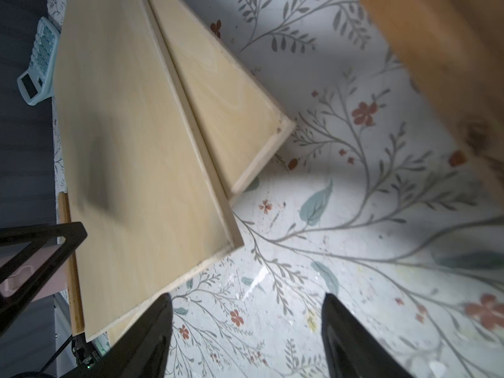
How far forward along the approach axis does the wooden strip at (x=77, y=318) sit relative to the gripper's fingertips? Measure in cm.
10.3 centimeters
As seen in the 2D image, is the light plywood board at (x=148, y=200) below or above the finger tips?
above
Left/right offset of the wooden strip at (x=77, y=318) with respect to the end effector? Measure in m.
left by 0.216 meters
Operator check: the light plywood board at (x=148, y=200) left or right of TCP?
left
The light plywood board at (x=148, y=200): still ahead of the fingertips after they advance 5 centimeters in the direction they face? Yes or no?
yes
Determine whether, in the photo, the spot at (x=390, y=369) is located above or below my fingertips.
below
